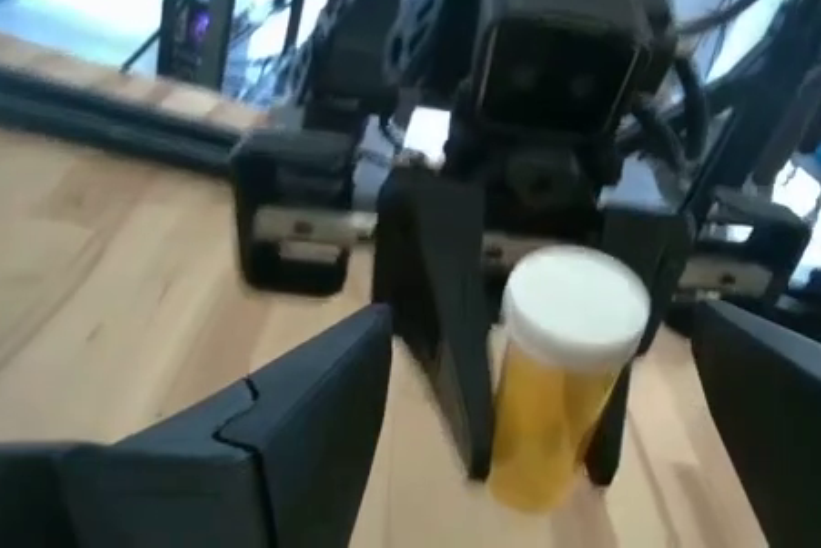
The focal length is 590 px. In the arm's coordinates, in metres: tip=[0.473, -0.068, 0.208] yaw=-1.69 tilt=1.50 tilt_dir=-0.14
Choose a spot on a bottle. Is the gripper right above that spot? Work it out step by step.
Bottle: pixel (559, 370)
Where the gripper would land: (543, 328)
Gap right in the picture ≈ 0.003 m
Gap up in the picture ≈ -0.010 m
Picture right, in the arm's axes = (cos(yaw), sin(yaw)) = (cos(-1.69), sin(-1.69)) = (-0.119, -0.993)
Picture up, in the arm's axes = (-sin(yaw), cos(yaw)) = (0.993, -0.119)
Move = gap right * picture right + gap up * picture up = 0.003 * (-0.119, -0.993) + (-0.010) * (0.993, -0.119) = (-0.010, -0.002) m
Goal = tip + move = (0.473, -0.068) + (-0.010, -0.002) = (0.463, -0.070) m
Distance to move = sqrt((-0.010)^2 + (-0.002)^2) = 0.010 m
Lined up (within 0.02 m)? 0.010 < 0.02, so yes
